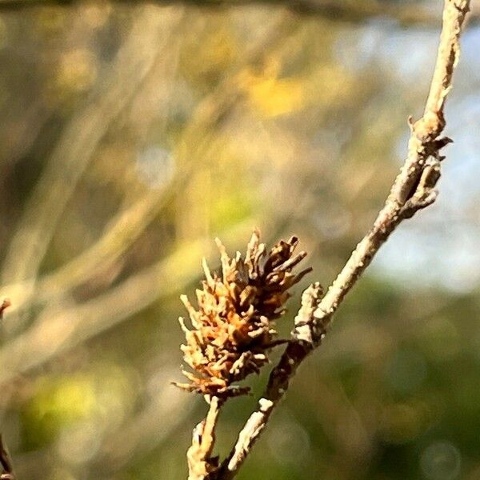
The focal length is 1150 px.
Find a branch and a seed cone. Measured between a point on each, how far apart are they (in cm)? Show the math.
Branch: pixel (204, 444), depth ~ 12.2 cm
Seed cone: pixel (238, 317), depth ~ 12.2 cm
Difference across the image ~ 1.4 cm
Depth difference = 12.2 - 12.2 = 0.0 cm
Straight-line distance = sqrt(difference across the image**2 + depth difference**2) = sqrt(1.4**2 + 0.0**2) = 1.4 cm
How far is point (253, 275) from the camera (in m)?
0.12
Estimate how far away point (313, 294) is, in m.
0.13
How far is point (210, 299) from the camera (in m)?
0.12
